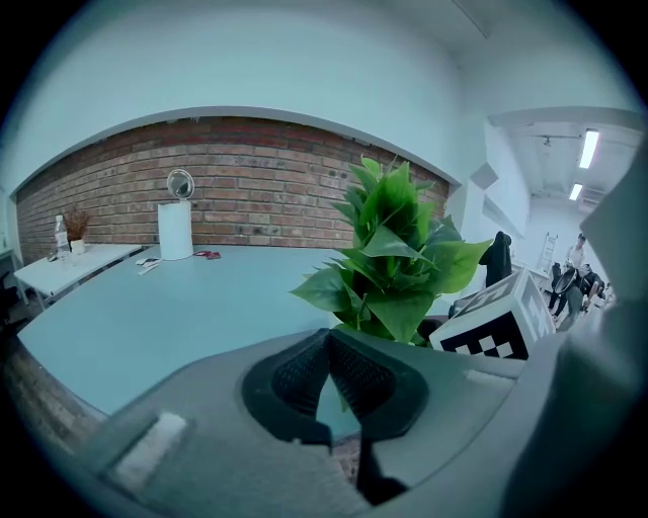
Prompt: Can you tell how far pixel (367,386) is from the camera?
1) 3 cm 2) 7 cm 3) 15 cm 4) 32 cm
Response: 2

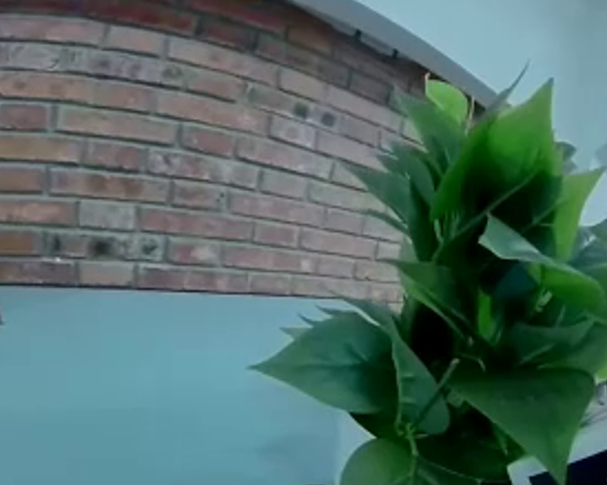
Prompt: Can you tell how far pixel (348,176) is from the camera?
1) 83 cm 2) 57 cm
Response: 1

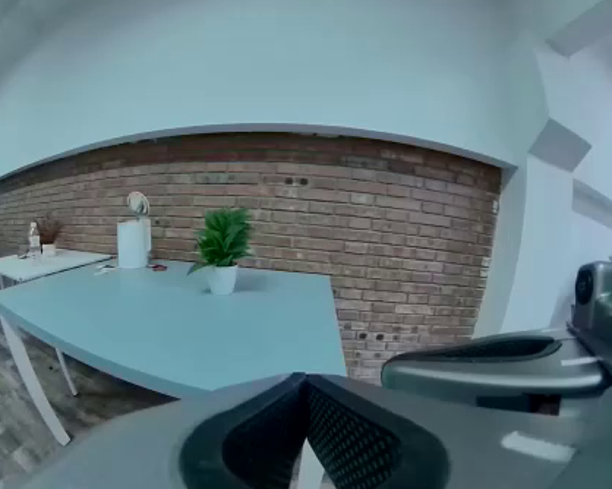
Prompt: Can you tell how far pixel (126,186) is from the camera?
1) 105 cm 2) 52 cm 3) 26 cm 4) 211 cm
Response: 1

